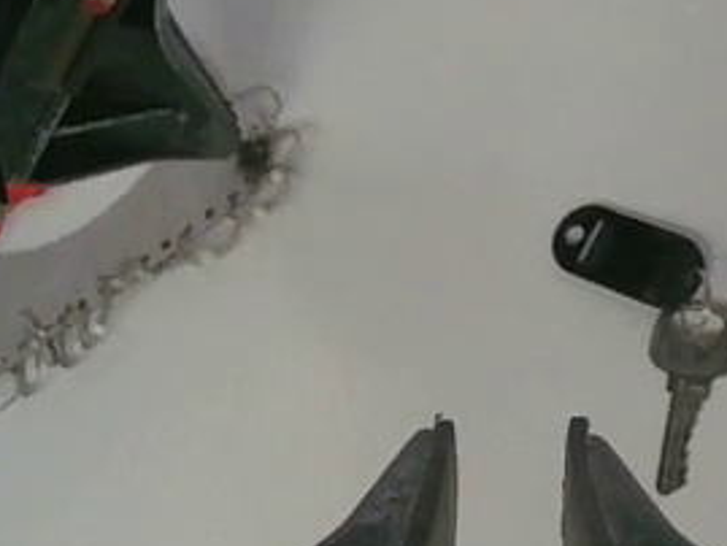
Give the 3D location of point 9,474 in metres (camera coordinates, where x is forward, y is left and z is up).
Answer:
(0.429, 0.123, -0.072)

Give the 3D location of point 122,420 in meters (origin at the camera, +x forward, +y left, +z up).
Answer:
(0.409, 0.080, -0.051)

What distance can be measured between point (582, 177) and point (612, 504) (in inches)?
9.45

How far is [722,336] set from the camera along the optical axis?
30.4 cm

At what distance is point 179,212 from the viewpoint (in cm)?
42.3

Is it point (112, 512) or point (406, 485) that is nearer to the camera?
point (406, 485)

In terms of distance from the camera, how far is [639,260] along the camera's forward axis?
321 mm

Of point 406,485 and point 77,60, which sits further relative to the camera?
point 77,60

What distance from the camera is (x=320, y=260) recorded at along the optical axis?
0.385m

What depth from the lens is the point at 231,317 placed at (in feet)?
1.303

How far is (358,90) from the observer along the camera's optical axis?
398 millimetres

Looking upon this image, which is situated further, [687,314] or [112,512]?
[112,512]

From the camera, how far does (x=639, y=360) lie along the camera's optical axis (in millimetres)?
317

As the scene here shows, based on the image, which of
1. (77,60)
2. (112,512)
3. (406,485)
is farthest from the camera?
(112,512)

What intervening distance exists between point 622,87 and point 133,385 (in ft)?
0.634

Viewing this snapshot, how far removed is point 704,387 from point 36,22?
0.191m

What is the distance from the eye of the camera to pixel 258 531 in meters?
0.367

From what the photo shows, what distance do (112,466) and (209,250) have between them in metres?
0.080

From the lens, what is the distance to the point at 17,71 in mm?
301

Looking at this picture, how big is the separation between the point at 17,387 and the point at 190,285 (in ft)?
0.265

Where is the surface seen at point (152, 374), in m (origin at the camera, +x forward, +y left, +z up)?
(0.408, 0.070, -0.035)

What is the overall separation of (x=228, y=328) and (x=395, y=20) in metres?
0.118

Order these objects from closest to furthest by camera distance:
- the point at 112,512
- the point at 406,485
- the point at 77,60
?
the point at 406,485
the point at 77,60
the point at 112,512
